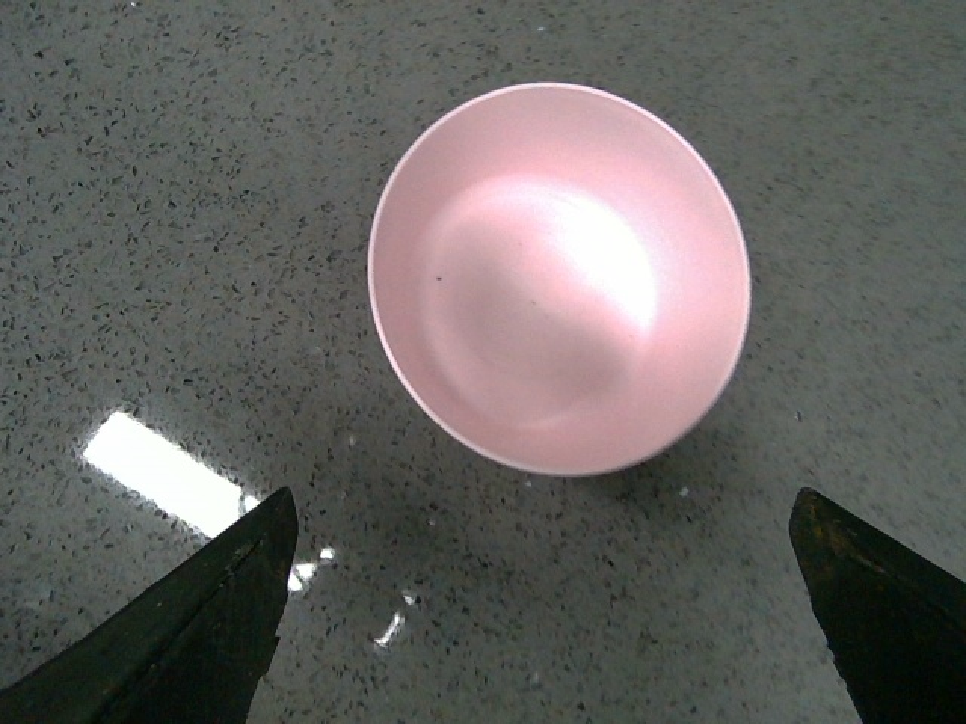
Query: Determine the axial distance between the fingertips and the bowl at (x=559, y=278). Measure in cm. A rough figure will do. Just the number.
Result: 14
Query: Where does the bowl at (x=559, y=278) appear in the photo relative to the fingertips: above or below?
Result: above
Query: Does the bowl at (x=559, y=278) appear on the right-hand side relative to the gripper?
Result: yes
